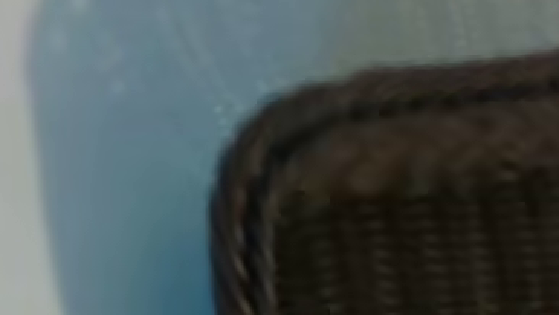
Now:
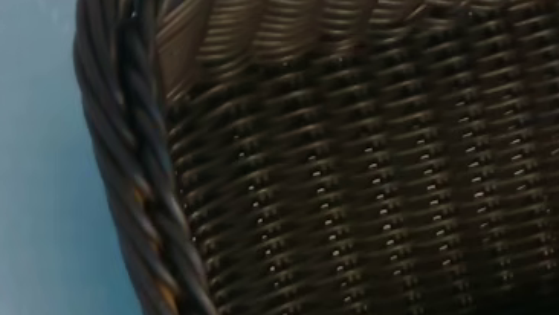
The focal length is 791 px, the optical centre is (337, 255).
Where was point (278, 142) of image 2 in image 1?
[353, 264]
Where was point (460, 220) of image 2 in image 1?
out of view
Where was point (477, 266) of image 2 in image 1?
out of view
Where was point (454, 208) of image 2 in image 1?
out of view
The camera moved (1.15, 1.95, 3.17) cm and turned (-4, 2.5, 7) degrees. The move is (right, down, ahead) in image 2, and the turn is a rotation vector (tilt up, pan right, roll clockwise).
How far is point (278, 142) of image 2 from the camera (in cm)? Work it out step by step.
In image 1: (353, 264)
Lens distortion: small
Corrected for the turn = (353, 264) rotated by (4, -2.5, -7) degrees = (316, 209)
Disparity in y = 209 − 142 = 67 px
Pixels from centre = 209 − 255 = -46 px
Depth = (focal length × move down − pixels from centre × move ahead) / disparity = (791 × 1.95 − (-46) × 3.17) / 67 = (1542.45 − (-145.82)) / 67 = 1688.27 / 67 = 25.2 cm
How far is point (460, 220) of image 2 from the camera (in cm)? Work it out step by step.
In image 1: out of view, so can't triangulate
Depth by eye ≈ 29.3 cm
